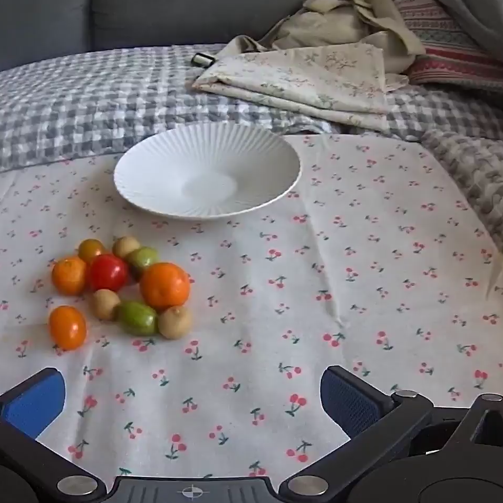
Query: I want a half-size crop that excludes the part of the cherry-print cloth located at column 373, row 271. Which half do I discard, left or right?
Result: Right.
Query: Where would you grab the red tomato located at column 109, row 271, its left or right side, to pull it in toward the middle of the image?
Result: Right.
